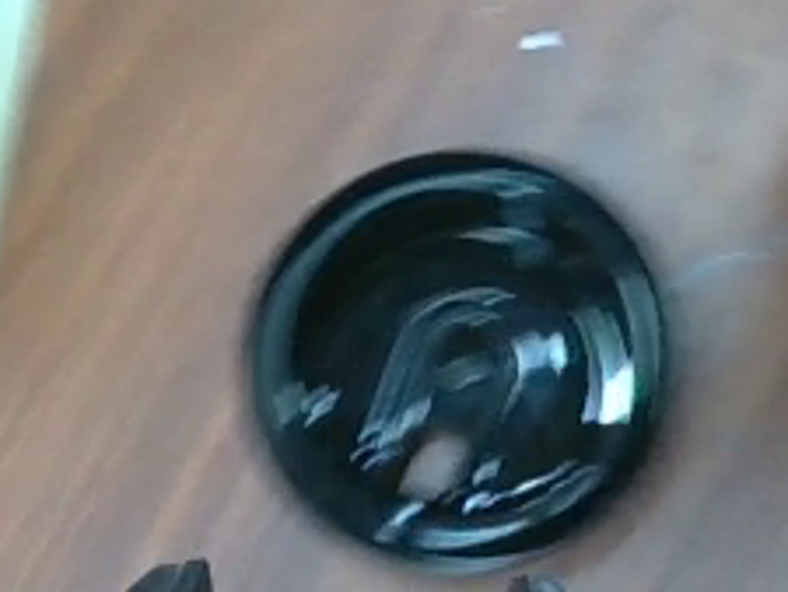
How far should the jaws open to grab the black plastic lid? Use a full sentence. The real width of the black plastic lid is roughly 8.5 cm.
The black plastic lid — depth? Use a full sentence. The z-distance from the camera to the black plastic lid is 29.4 cm.
